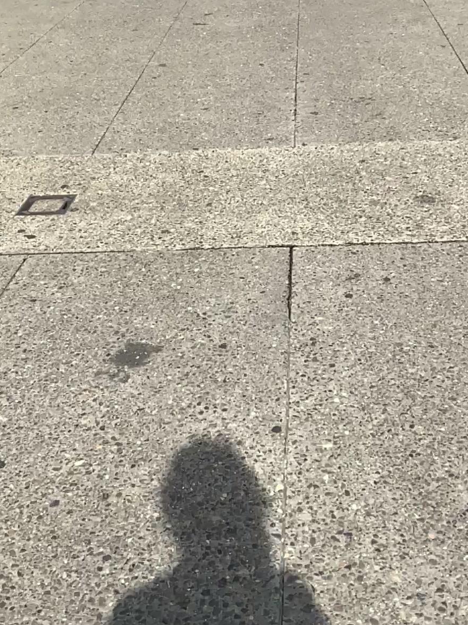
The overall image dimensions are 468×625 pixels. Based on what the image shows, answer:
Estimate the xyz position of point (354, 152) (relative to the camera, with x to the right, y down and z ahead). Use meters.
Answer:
(0.62, -0.82, 4.37)

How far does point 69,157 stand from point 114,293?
1672 millimetres

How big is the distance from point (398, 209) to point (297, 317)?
1009 millimetres

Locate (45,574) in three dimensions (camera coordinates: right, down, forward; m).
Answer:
(-0.44, 0.60, 2.05)

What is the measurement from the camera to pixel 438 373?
8.67 feet

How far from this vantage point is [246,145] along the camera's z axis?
4596 millimetres

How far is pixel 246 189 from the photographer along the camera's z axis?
4.11 meters

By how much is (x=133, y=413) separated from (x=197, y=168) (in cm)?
208

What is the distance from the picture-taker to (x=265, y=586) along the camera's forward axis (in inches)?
77.9

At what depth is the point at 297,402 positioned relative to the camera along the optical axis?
258 cm

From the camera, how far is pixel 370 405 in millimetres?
2535

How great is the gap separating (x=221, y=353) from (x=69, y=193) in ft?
5.76

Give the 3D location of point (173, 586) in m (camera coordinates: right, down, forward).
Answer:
(-0.14, 0.61, 2.00)

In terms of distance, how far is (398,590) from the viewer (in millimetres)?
1943

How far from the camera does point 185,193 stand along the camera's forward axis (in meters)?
4.12

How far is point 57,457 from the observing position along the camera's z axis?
242cm
